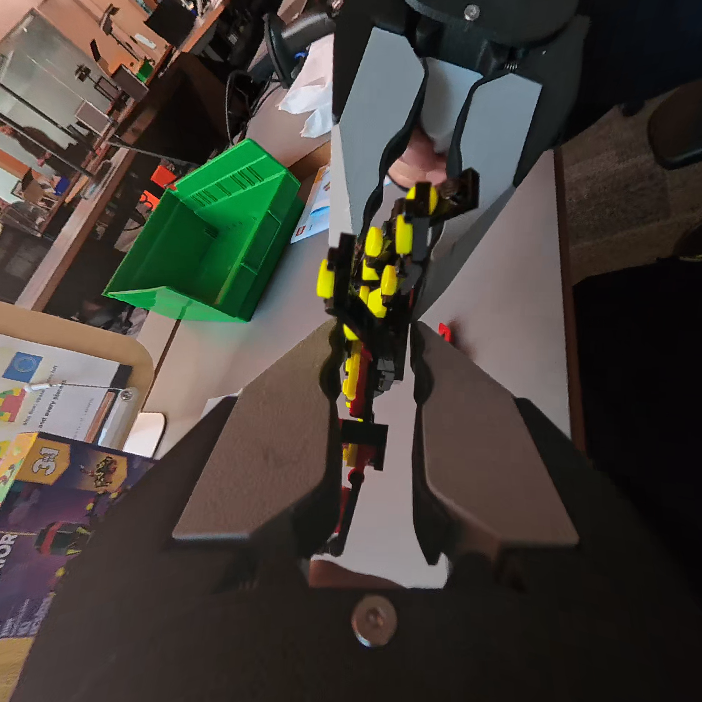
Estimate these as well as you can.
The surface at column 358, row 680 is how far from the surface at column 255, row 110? 998 millimetres
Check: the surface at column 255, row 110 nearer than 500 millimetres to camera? no
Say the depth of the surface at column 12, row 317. 448 millimetres
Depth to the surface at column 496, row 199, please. 139 millimetres
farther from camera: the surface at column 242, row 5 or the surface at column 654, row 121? the surface at column 242, row 5
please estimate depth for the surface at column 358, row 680 44 millimetres
